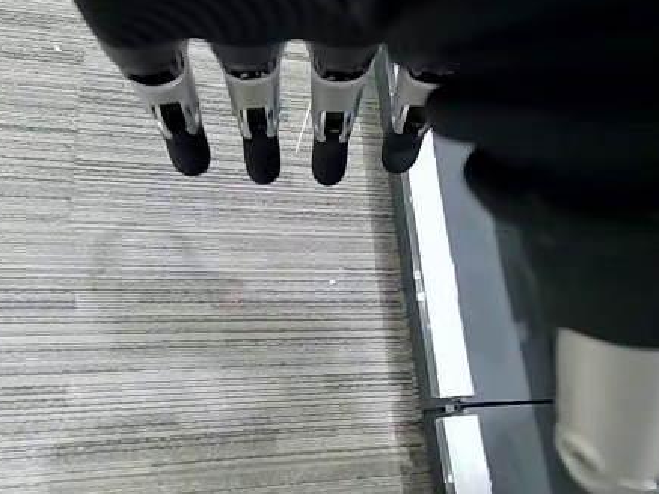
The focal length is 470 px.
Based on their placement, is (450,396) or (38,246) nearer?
(450,396)

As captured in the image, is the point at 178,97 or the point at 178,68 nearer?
the point at 178,68

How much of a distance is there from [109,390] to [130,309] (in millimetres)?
105

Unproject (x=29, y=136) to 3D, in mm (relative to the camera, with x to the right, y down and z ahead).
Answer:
(-422, -154, 676)

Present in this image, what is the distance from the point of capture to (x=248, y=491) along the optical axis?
0.55 meters

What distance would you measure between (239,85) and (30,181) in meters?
0.62

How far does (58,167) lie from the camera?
2.187 feet

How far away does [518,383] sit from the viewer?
526mm

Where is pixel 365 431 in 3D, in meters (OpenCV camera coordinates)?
(0.048, 0.248, 0.616)

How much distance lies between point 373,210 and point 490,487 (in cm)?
43.1

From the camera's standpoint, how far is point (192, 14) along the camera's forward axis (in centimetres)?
7.4

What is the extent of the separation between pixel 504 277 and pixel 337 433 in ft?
0.96

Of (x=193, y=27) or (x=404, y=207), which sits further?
(x=404, y=207)

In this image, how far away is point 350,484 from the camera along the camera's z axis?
584 mm

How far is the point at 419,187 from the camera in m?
0.61

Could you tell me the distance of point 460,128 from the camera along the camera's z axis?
6.3 cm

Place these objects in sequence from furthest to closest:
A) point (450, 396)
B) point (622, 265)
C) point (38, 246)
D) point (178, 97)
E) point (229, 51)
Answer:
point (38, 246) → point (450, 396) → point (178, 97) → point (229, 51) → point (622, 265)

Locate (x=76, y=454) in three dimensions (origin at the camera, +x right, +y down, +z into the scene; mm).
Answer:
(-294, 241, 530)

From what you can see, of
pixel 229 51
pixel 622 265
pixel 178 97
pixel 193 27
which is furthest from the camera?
pixel 178 97

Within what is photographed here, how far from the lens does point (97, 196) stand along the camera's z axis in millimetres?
662

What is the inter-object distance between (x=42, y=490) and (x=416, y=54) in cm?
63.0

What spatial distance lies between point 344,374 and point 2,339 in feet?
1.40

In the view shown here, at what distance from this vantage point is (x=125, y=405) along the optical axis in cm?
56.2
